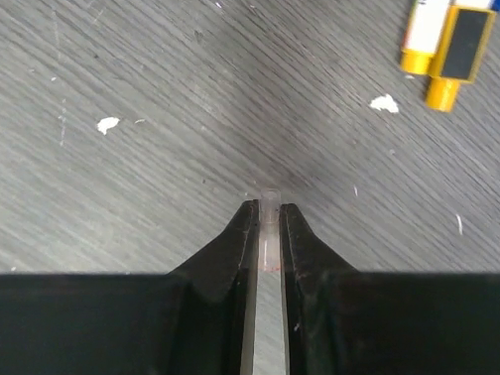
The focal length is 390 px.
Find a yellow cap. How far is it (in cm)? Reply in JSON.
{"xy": [442, 90], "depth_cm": 13.5}
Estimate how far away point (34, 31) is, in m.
0.137
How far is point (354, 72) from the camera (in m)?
0.142
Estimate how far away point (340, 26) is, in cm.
13.5
